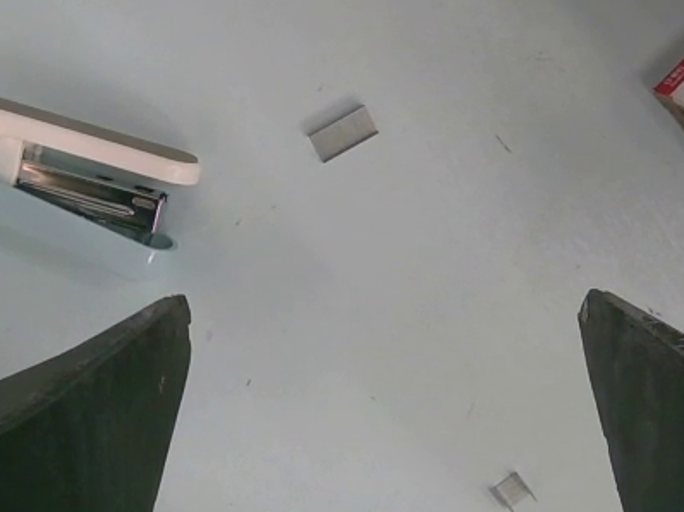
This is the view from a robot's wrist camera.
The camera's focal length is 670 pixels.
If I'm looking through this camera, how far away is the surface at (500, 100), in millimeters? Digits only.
277

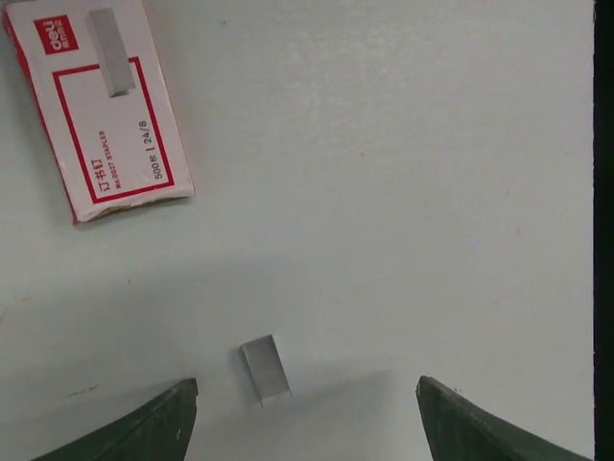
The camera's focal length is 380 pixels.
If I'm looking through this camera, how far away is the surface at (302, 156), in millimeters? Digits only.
140

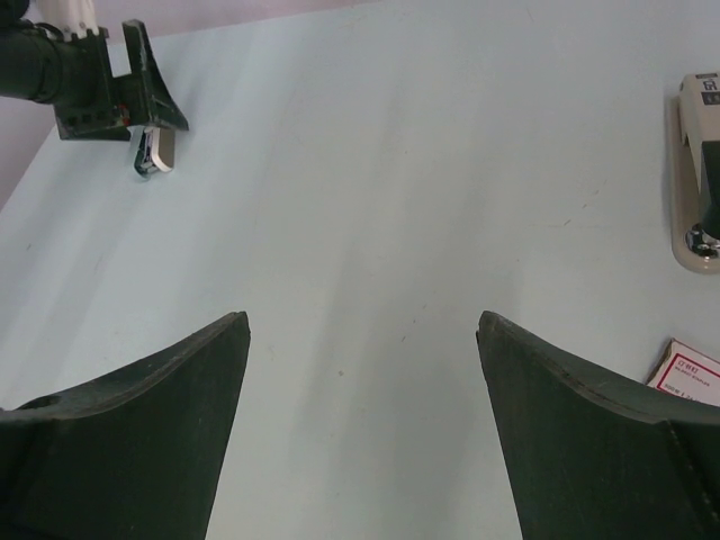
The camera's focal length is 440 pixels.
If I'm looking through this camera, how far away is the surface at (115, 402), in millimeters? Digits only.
75

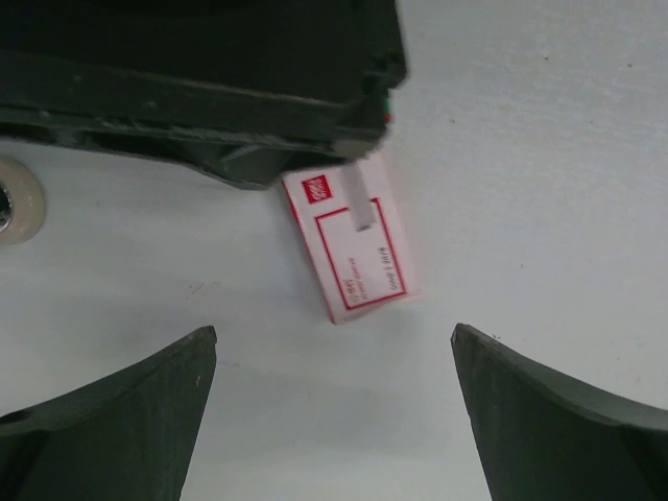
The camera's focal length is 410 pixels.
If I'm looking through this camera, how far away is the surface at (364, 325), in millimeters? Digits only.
186

